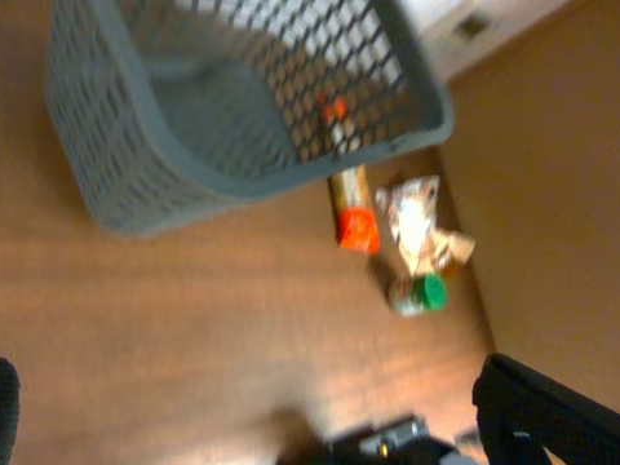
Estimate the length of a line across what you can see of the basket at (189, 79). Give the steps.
Actual span ≈ 47.0 cm
Edge pixels: (52, 117), (451, 117)
Span in pixels = 451 - 52 = 399 px
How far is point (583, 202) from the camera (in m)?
0.852
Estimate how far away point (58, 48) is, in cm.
38.4
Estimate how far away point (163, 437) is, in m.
0.478
